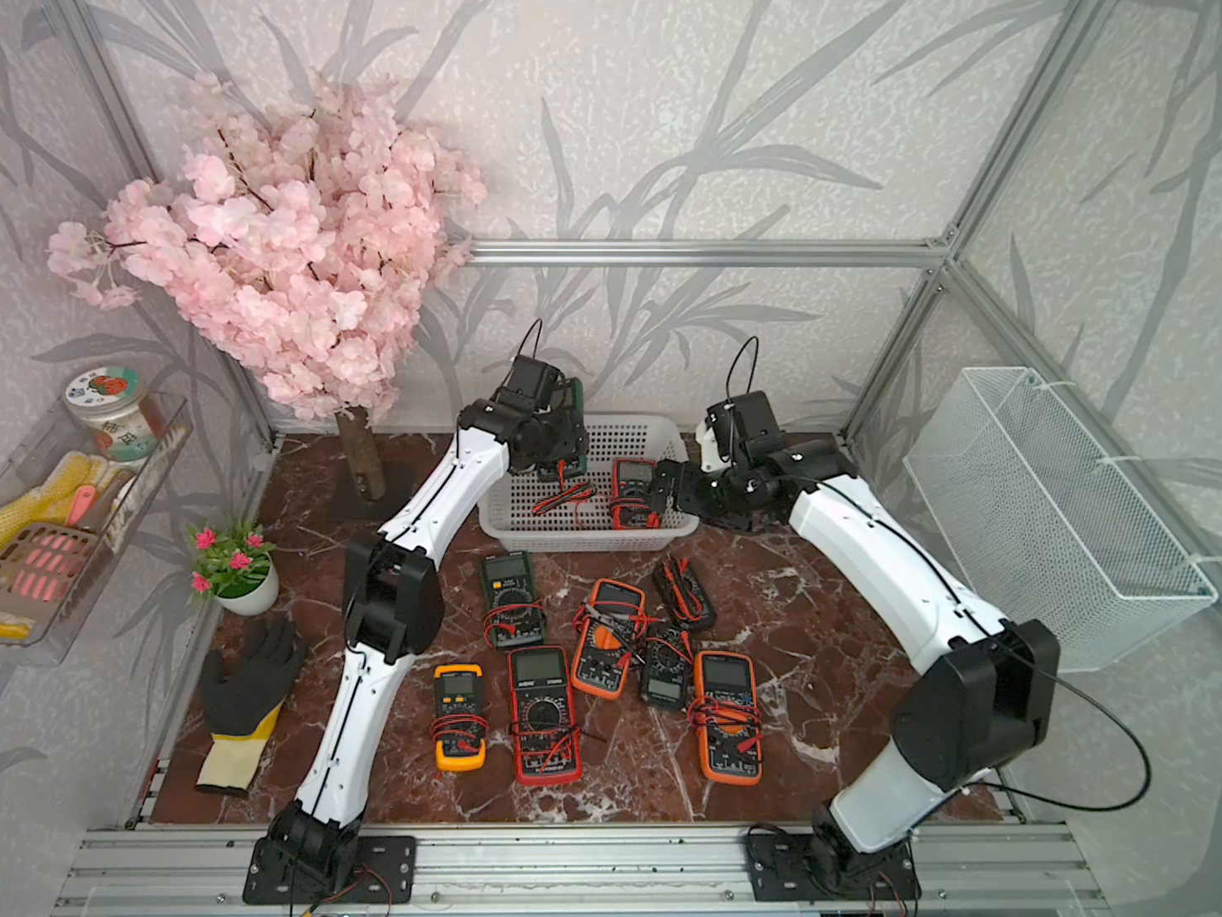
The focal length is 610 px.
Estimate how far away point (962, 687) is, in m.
0.432
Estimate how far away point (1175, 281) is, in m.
0.653
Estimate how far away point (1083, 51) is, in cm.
74.3
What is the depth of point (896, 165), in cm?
88.5
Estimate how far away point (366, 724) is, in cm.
64.3
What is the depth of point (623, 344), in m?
1.124
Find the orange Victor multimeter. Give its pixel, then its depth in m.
(613, 613), 0.916 m
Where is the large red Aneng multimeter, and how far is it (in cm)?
(547, 743), 81.0 cm
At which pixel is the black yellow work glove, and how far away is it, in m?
(244, 689), 0.890 m
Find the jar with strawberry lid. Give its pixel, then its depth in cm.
(110, 401), 70.3 cm
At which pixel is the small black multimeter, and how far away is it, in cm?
(667, 651), 88.8 cm
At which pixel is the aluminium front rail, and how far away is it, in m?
(955, 868), 0.768 m
